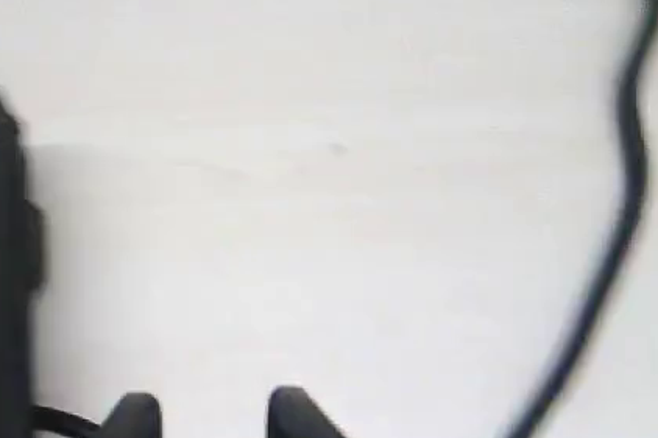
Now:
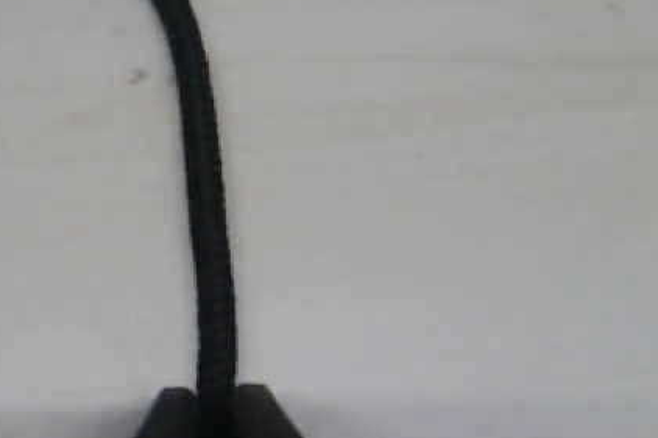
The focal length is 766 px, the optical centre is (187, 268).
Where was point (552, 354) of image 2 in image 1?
[556, 334]
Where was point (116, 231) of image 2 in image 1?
[319, 263]
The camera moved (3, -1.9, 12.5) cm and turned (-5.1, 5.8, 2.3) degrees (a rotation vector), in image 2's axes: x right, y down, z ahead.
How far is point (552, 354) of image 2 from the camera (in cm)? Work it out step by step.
Match in image 1: (556, 334)
Lens distortion: small
Without the rotation = (556, 334) rotated by (5.1, -5.8, -2.3) degrees = (465, 252)
Disparity in y = 252 - 354 = -102 px
Pixels from centre = 252 - 268 = -16 px
Depth = (focal length * move down - pixels from centre * move ahead) / disparity = (766 * (-1.9) - (-16) * 12.5) / (-102) = (-1455.4 - (-200)) / (-102) = -1255.4 / (-102) = 12.3 cm
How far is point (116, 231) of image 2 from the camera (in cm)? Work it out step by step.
Match in image 1: (319, 263)
Lens distortion: small
Without the rotation = (319, 263) rotated by (5.1, -5.8, -2.3) degrees = (239, 191)
Disparity in x = 239 - 116 = 123 px
Pixels from centre = 239 - 187 = 52 px
Depth = (focal length * move right - pixels from centre * move ahead) / disparity = (766 * 3 - 52 * 12.5) / 123 = (2298 - 650) / 123 = 1648 / 123 = 13.4 cm
